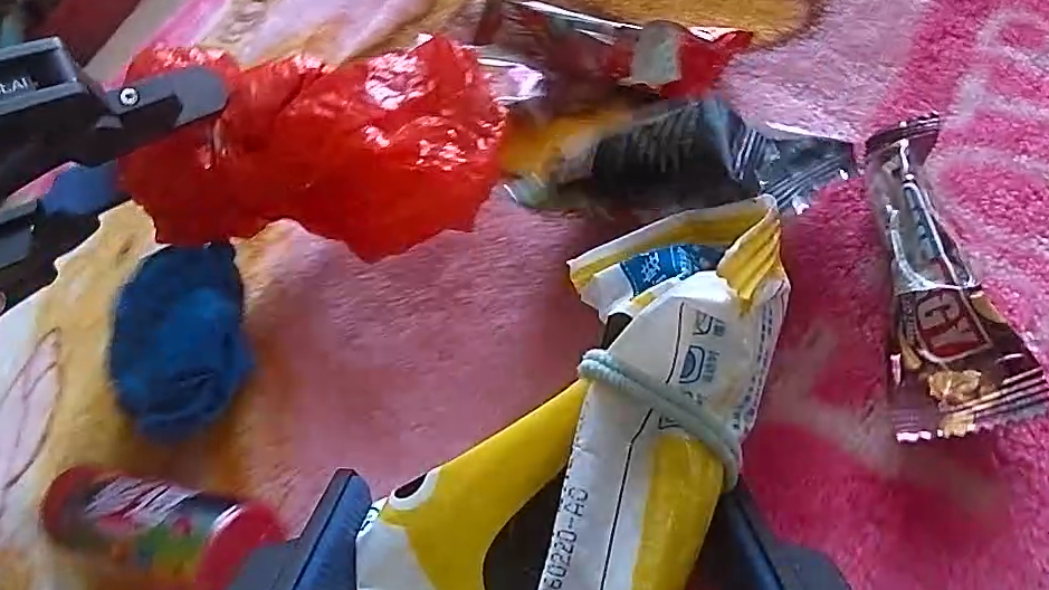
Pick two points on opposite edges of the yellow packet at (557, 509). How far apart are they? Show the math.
Physical size ~ 4.2 cm
Edge pixels: (448, 462), (691, 567)
Apparent size = sqrt((691 - 448)**2 + (567 - 462)**2) = 265 px
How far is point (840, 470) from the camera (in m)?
0.118
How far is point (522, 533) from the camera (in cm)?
10.6
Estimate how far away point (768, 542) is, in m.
0.092
